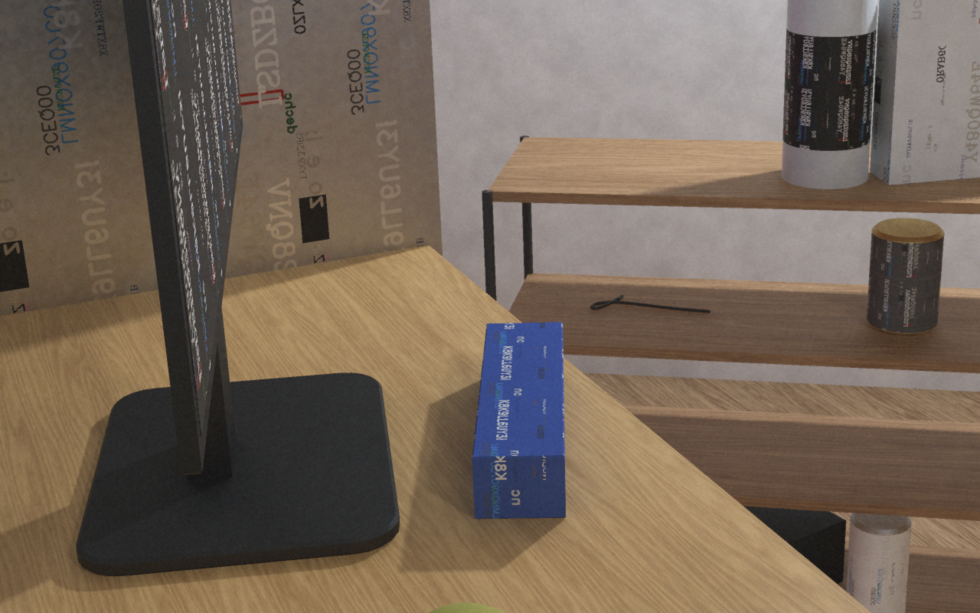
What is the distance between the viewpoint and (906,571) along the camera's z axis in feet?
5.55

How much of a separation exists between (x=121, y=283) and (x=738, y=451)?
834 millimetres

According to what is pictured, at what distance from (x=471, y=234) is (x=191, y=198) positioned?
256.5 cm

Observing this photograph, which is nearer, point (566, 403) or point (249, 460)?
point (249, 460)

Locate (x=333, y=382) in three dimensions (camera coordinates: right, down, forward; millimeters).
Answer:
(-100, 49, 975)

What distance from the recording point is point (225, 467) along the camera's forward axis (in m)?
0.85

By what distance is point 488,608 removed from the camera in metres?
0.62

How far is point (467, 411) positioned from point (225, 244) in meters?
0.22

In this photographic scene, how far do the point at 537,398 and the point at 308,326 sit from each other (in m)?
0.27

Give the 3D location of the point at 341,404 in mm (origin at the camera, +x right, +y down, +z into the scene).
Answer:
(-92, 61, 943)

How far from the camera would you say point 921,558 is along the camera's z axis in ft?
6.02

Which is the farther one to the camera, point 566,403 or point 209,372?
point 566,403

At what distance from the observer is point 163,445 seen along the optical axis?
0.90 m

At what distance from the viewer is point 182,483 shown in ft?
2.80

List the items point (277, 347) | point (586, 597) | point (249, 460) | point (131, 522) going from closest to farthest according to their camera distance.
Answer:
point (586, 597) → point (131, 522) → point (249, 460) → point (277, 347)

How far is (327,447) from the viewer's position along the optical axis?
2.916 feet

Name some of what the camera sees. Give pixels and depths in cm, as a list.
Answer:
- box (521, 424): 84.4 cm

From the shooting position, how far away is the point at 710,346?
1.60m
